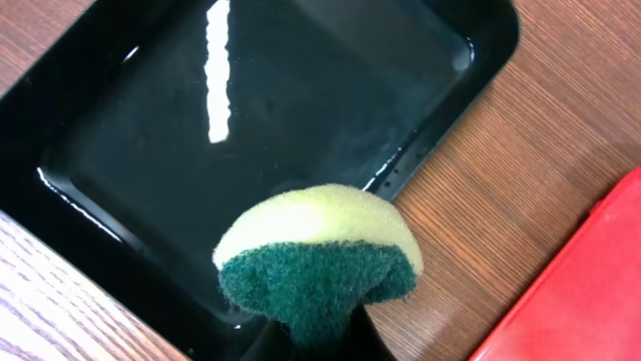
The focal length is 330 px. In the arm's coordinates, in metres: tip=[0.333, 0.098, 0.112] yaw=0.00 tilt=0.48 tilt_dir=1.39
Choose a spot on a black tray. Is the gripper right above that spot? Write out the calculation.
Black tray: pixel (301, 90)
Going straight down, the gripper lands at: (302, 235)
Gap right in the picture ≈ -0.002 m
Gap up in the picture ≈ 0.096 m
Picture right, in the arm's axes = (cos(yaw), sin(yaw)) = (cos(0.00), sin(0.00)) = (1.000, 0.000)
Picture up, in the arm's axes = (-sin(yaw), cos(yaw)) = (0.000, 1.000)
Move = gap right × picture right + gap up × picture up = -0.002 × (1.000, 0.000) + 0.096 × (0.000, 1.000) = (-0.002, 0.096) m
New position = tip + move = (0.333, 0.098) + (-0.002, 0.096) = (0.331, 0.194) m
Distance to move = √((-0.002)² + 0.096²) = 0.096 m
Lined up (within 0.02 m)? 0.096 ≥ 0.02, so no
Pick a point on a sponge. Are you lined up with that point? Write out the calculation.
Sponge: pixel (316, 251)
Going straight down, the gripper lands at: (302, 235)
Gap right in the picture ≈ -0.003 m
Gap up in the picture ≈ 0.021 m, ignoring height (the point only appears below the landing spot because of the viewpoint)
Picture right, in the arm's axes = (cos(yaw), sin(yaw)) = (cos(0.00), sin(0.00)) = (1.000, 0.000)
Picture up, in the arm's axes = (-sin(yaw), cos(yaw)) = (0.000, 1.000)
Move = gap right × picture right + gap up × picture up = -0.003 × (1.000, 0.000) + 0.021 × (0.000, 1.000) = (-0.003, 0.021) m
New position = tip + move = (0.333, 0.098) + (-0.003, 0.021) = (0.330, 0.119) m
Distance to move = √((-0.003)² + 0.021²) = 0.021 m
Lined up (within 0.02 m)? 0.021 ≥ 0.02, so no
